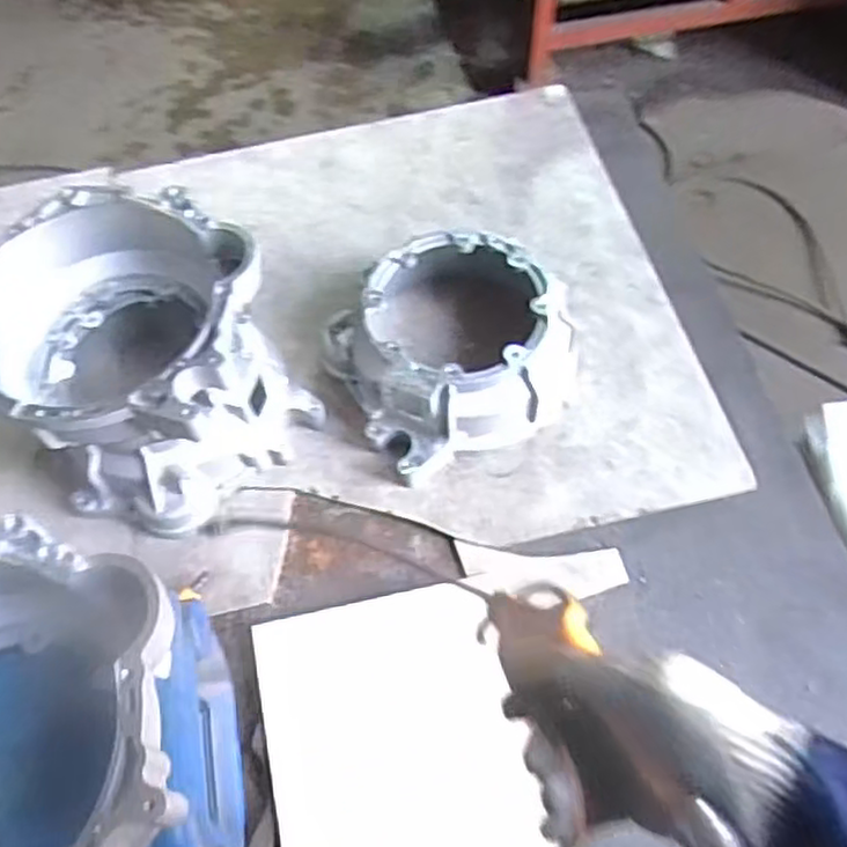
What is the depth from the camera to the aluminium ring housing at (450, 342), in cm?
106.1
